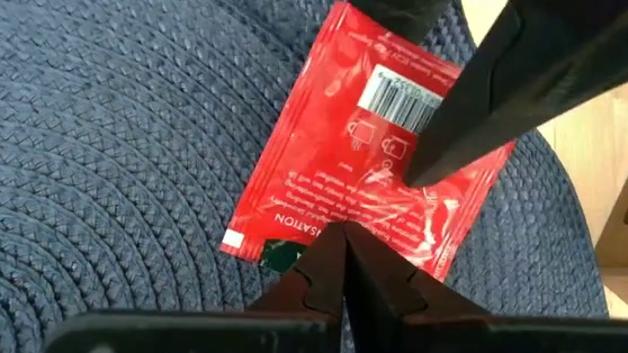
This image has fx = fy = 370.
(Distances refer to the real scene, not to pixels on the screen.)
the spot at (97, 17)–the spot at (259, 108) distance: 5.0 centimeters
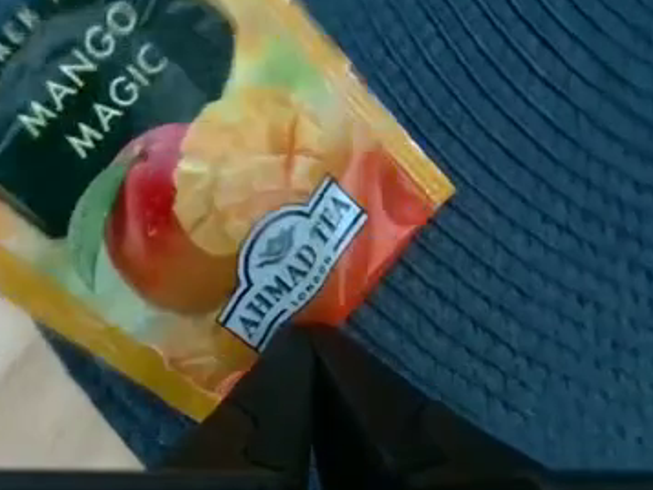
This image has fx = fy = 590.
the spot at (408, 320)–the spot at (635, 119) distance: 5.7 centimeters
